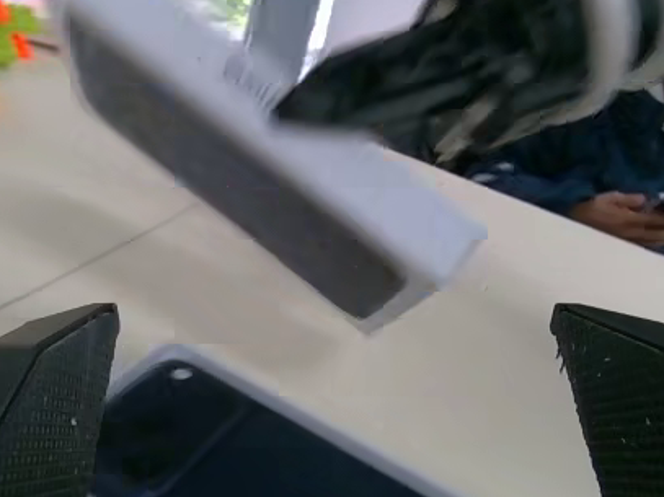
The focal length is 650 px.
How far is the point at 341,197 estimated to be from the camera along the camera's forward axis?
20.7 cm

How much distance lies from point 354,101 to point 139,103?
0.08 metres

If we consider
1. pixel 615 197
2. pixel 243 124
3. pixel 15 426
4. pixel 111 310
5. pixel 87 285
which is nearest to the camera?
pixel 15 426

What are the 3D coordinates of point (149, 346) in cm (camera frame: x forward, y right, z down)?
(28.8, -8.3, 4.5)

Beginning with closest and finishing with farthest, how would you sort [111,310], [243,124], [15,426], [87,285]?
[15,426]
[111,310]
[243,124]
[87,285]

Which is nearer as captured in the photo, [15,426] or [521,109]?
[15,426]

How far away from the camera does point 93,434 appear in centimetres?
8.7

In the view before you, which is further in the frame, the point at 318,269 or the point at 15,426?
the point at 318,269

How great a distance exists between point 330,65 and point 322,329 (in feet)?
0.57

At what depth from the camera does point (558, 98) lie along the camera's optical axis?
22.1 centimetres

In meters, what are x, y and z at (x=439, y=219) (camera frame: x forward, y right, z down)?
(0.216, 0.035, -0.009)

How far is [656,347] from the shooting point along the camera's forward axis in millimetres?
79

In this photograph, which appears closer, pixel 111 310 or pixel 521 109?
pixel 111 310

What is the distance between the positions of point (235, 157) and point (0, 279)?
15.9 cm

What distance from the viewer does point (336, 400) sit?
0.30m

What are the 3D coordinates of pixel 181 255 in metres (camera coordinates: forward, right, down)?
(0.368, -0.087, 0.004)

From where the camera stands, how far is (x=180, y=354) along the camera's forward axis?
29.0 cm

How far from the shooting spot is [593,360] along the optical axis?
3.68 inches

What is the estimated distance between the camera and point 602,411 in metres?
0.09

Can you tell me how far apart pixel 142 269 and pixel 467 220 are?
7.63 inches

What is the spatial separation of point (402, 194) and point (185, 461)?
124 mm

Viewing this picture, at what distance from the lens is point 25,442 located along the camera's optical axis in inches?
2.56

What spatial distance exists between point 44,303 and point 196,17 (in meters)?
0.16
